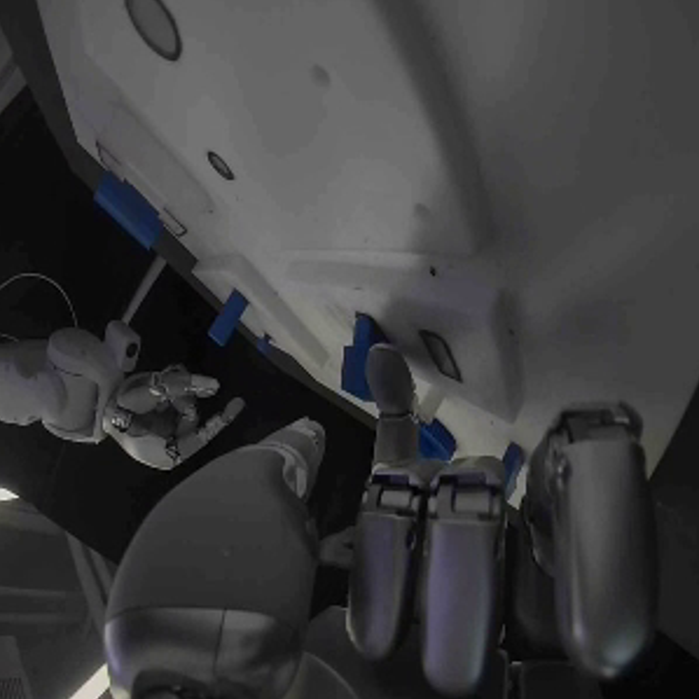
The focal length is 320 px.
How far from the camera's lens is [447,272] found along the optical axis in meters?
0.089

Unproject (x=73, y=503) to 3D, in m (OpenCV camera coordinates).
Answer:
(-1.093, 0.429, 0.901)

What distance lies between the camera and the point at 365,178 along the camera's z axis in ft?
0.221

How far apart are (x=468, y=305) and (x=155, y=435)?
1.360ft

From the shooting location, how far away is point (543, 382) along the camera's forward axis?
0.096 m

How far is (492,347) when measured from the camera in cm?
8.4

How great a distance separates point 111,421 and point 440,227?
445 millimetres

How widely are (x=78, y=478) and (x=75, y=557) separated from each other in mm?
1616

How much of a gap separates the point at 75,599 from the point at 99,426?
2.534 meters

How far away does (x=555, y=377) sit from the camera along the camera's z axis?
90 millimetres

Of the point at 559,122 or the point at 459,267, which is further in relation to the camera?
the point at 459,267

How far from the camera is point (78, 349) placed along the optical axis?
312mm

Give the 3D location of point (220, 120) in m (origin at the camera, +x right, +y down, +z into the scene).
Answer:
(-0.036, -0.055, 0.082)

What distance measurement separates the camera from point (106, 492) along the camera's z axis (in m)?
0.940

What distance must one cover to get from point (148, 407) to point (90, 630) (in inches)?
102.76

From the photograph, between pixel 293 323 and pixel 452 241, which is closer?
pixel 452 241

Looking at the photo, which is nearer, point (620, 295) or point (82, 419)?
point (620, 295)

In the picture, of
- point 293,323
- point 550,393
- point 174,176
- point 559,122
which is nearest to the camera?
point 559,122

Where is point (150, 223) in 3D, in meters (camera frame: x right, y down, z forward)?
(-0.141, -0.079, 0.202)

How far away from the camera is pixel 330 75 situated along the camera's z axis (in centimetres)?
5.1

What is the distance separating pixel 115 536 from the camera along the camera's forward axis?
948 mm

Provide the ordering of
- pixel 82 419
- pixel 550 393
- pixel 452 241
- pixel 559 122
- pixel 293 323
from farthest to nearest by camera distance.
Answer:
1. pixel 82 419
2. pixel 293 323
3. pixel 550 393
4. pixel 452 241
5. pixel 559 122

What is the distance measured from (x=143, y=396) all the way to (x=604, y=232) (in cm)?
44.2
